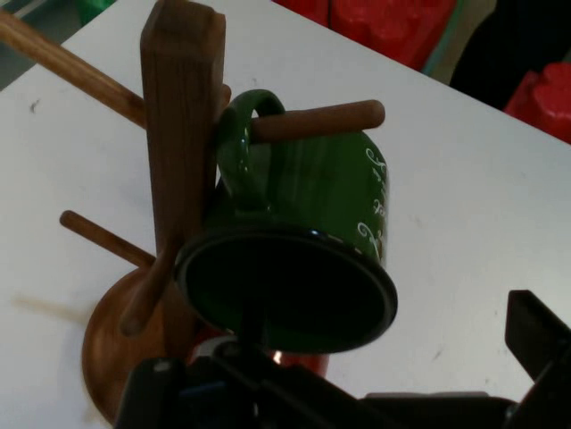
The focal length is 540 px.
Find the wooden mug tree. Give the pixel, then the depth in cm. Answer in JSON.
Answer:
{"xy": [178, 160], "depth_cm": 20.6}

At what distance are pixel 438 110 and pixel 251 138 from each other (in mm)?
488

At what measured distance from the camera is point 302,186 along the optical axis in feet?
0.667

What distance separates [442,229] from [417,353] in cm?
13.6

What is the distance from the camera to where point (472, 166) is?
1.938 ft

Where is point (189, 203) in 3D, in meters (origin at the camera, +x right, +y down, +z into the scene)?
(-0.041, -0.005, 0.230)

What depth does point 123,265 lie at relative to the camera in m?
0.469

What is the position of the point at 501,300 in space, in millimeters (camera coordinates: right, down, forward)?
(199, 80, 502)

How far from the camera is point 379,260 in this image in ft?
0.659

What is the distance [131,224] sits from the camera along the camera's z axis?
0.492 meters

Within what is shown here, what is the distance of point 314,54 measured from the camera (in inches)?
25.83

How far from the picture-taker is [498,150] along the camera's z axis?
61.0cm

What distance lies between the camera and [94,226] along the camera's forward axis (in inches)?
11.73

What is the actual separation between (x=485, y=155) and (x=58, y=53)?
51.4cm

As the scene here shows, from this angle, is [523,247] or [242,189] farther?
[523,247]

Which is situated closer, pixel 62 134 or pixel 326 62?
pixel 62 134

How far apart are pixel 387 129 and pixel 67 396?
0.411 m

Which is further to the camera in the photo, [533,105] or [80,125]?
[533,105]
